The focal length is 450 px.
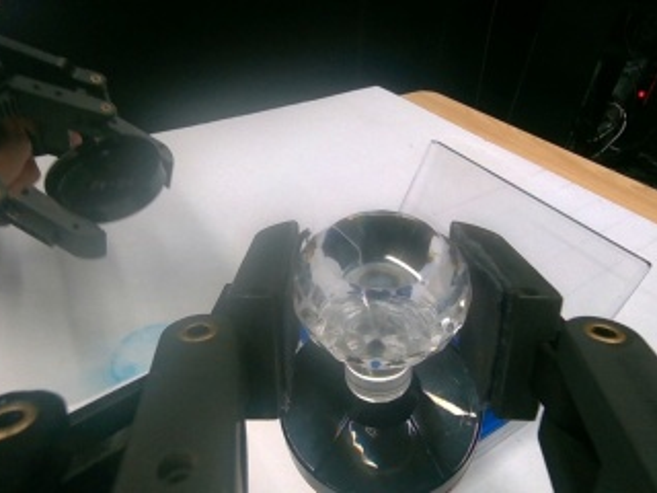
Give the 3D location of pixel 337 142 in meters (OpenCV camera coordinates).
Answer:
(0.010, -0.111, 0.480)

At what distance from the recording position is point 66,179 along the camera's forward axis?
0.220m

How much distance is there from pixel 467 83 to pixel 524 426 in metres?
1.412

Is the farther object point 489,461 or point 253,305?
point 489,461

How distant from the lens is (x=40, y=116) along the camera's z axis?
0.770 ft

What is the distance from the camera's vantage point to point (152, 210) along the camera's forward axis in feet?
1.221

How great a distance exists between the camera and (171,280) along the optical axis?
30.6cm

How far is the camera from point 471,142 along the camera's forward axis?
48.6 centimetres

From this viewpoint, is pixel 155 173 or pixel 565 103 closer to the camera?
pixel 155 173

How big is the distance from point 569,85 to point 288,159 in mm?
1279

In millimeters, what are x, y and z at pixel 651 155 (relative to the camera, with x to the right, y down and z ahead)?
(1272, -360, 1715)

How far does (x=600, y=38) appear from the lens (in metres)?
1.283

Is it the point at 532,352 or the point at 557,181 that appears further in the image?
the point at 557,181

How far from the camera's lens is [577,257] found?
0.211m

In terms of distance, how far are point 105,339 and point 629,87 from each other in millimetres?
1972

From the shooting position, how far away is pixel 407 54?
146.4 centimetres

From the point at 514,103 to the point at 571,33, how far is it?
23.8cm

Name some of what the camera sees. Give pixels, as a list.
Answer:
- crystal knob (382, 284)
